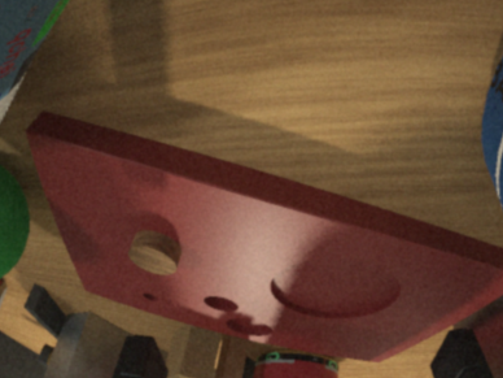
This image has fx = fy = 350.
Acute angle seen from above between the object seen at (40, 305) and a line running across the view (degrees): 79
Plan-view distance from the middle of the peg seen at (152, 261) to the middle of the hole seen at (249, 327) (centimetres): 8.2
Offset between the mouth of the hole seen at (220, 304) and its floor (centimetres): 0.5
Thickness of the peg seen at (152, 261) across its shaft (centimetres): 2.0
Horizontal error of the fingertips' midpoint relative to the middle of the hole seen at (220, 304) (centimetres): 4.9
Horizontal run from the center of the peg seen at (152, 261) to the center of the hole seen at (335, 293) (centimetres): 7.5
